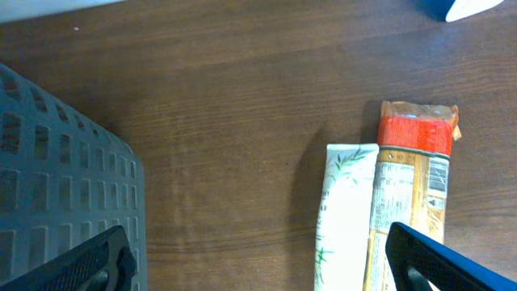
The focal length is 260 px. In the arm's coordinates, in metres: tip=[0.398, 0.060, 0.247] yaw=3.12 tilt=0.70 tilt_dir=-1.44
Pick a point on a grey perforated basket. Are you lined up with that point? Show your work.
Grey perforated basket: pixel (73, 169)
Going straight down, the gripper lands at: (281, 218)
Gap right in the image ~ -0.168 m
Gap up in the image ~ 0.040 m
Image right, in the arm's axes = (cos(yaw), sin(yaw)) = (cos(3.12), sin(3.12)) = (-1.000, 0.022)
Image up, in the arm's axes = (-sin(yaw), cos(yaw)) = (-0.022, -1.000)
Move = gap right * image right + gap up * image up = -0.168 * (-1.000, 0.022) + 0.040 * (-0.022, -1.000) = (0.167, -0.044) m
New position = tip + move = (0.398, 0.060) + (0.167, -0.044) = (0.565, 0.016) m
Length of the move = sqrt(0.167**2 + (-0.044)**2) = 0.173 m
Lined up (within 0.02 m)? 0.173 >= 0.02, so no
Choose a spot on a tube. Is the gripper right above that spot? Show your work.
Tube: pixel (345, 206)
Going straight down, the gripper lands at: (281, 218)
Gap right in the image ~ 0.074 m
Gap up in the image ~ 0.015 m
Image right, in the arm's axes = (cos(yaw), sin(yaw)) = (cos(3.12), sin(3.12)) = (-1.000, 0.022)
Image up, in the arm's axes = (-sin(yaw), cos(yaw)) = (-0.022, -1.000)
Move = gap right * image right + gap up * image up = 0.074 * (-1.000, 0.022) + 0.015 * (-0.022, -1.000) = (-0.074, -0.013) m
New position = tip + move = (0.398, 0.060) + (-0.074, -0.013) = (0.324, 0.047) m
Length of the move = sqrt((-0.074)**2 + (-0.013)**2) = 0.075 m
Lined up (within 0.02 m)? 0.075 >= 0.02, so no
